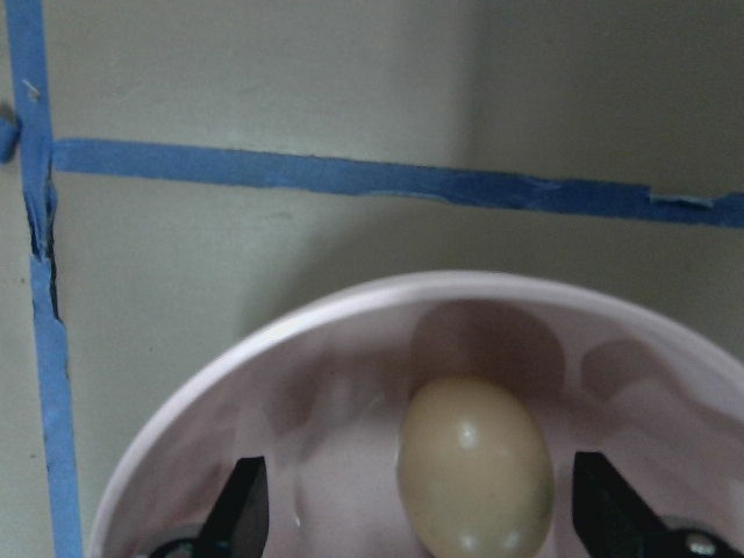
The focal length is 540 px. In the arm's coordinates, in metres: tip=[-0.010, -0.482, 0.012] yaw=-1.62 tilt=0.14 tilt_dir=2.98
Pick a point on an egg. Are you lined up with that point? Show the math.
Egg: at (473, 459)
Where the gripper would land: (416, 473)
Error right in the picture ≈ 0.013 m
Error up in the picture ≈ 0.017 m
Picture right, in the arm's axes = (cos(yaw), sin(yaw)) = (cos(-1.62), sin(-1.62)) = (-0.049, -0.999)
Picture up, in the arm's axes = (-sin(yaw), cos(yaw)) = (0.999, -0.049)
Move = error right × picture right + error up × picture up = 0.013 × (-0.049, -0.999) + 0.017 × (0.999, -0.049) = (0.016, -0.014) m
Target = tip + move = (-0.010, -0.482) + (0.016, -0.014) = (0.006, -0.496) m
Length of the move = √(0.016² + (-0.014)²) = 0.021 m
Lined up (within 0.02 m)? 0.021 ≥ 0.02, so no
